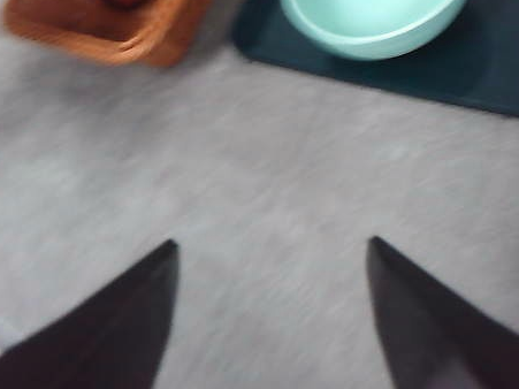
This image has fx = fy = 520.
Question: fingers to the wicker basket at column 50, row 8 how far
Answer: 43.9cm

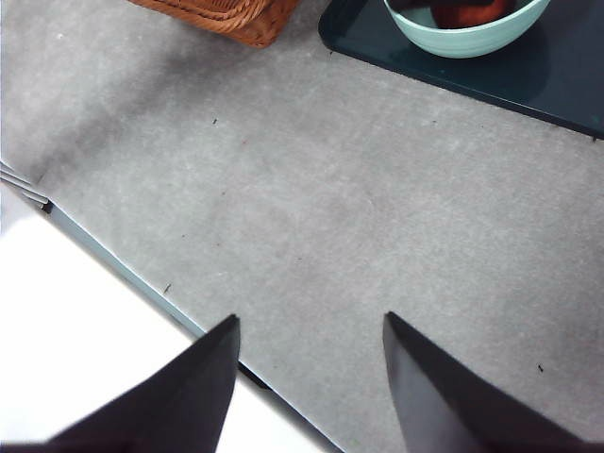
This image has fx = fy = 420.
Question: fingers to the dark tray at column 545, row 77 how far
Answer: 27.1cm

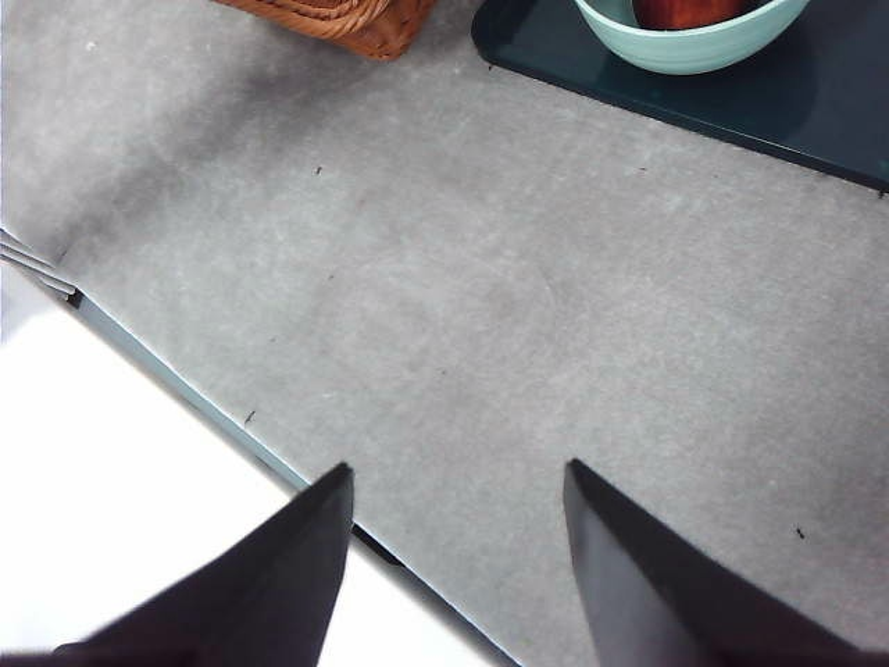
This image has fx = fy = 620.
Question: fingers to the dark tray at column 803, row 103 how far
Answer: 27.1cm

